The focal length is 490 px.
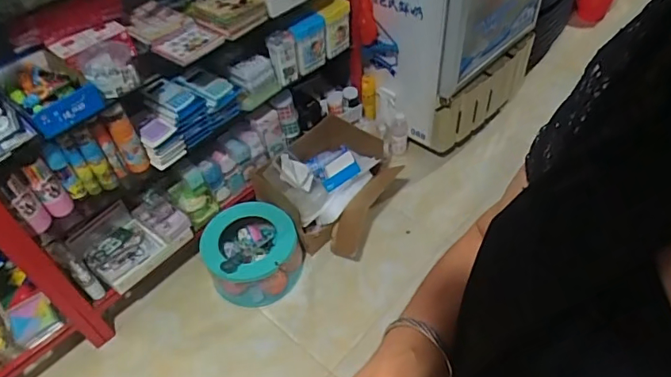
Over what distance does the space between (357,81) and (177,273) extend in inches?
36.83

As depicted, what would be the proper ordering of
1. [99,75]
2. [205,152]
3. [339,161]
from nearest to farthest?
[99,75] → [205,152] → [339,161]

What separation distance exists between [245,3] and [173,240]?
70.7cm

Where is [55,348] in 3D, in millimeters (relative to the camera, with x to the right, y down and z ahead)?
(-778, 446, 1363)

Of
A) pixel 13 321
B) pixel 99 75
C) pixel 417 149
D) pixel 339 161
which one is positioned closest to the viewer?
pixel 99 75

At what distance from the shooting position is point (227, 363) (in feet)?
4.480

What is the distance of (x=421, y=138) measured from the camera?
6.217ft

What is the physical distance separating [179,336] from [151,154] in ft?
1.743

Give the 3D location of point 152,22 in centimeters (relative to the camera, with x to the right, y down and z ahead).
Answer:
(-48.1, -43.7, 129.2)

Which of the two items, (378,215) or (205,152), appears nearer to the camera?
(205,152)

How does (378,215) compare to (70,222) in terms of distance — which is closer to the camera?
(70,222)

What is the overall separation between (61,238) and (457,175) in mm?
1319

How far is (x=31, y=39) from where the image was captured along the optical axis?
1.093 metres

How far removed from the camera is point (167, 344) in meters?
1.384

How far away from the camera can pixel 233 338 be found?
4.666 feet

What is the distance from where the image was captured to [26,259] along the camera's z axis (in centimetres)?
114.9

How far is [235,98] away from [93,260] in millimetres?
609

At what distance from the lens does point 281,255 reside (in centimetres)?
142.1

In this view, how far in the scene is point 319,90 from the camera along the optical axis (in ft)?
5.834

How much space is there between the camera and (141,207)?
143.6 centimetres

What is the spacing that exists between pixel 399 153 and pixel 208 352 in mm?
976

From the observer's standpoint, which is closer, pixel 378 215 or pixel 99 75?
pixel 99 75

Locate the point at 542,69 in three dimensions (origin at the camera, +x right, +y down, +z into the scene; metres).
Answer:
(0.976, -0.561, 2.308)
